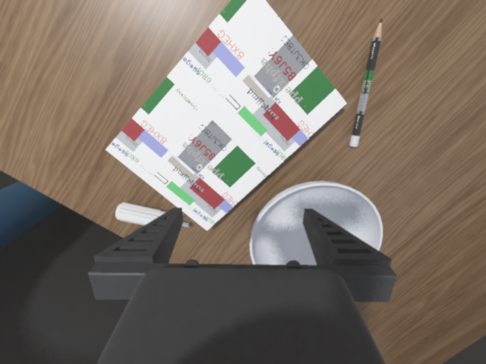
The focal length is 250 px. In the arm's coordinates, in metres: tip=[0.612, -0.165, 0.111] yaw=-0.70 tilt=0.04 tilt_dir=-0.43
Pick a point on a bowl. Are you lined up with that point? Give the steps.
Bowl: at (288, 229)
Going straight down, the gripper lands at: (237, 140)
Gap right in the picture ≈ 0.076 m
Gap up in the picture ≈ -0.139 m
Picture right, in the arm's axes = (cos(yaw), sin(yaw)) = (cos(-0.70), sin(-0.70)) = (0.765, -0.644)
Picture up, in the arm's axes = (-sin(yaw), cos(yaw)) = (0.644, 0.765)
Move = gap right × picture right + gap up × picture up = 0.076 × (0.765, -0.644) + (-0.139) × (0.644, 0.765) = (-0.031, -0.155) m
Goal = tip + move = (0.612, -0.165) + (-0.031, -0.155) = (0.581, -0.320) m
Length of the move = √((-0.031)² + (-0.155)²) = 0.158 m
Lined up (within 0.02 m)? 0.158 ≥ 0.02, so no
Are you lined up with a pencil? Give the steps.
Pencil: at (366, 85)
Going straight down, the gripper lands at: (237, 140)
Gap right in the picture ≈ 0.153 m
Gap up in the picture ≈ 0.064 m
Picture right, in the arm's axes = (cos(yaw), sin(yaw)) = (cos(-0.70), sin(-0.70)) = (0.765, -0.644)
Picture up, in the arm's axes = (-sin(yaw), cos(yaw)) = (0.644, 0.765)
Move = gap right × picture right + gap up × picture up = 0.153 × (0.765, -0.644) + 0.064 × (0.644, 0.765) = (0.158, -0.050) m
Goal = tip + move = (0.612, -0.165) + (0.158, -0.050) = (0.770, -0.215) m
Length of the move = √(0.158² + (-0.050)²) = 0.166 m
Lined up (within 0.02 m)? 0.166 ≥ 0.02, so no
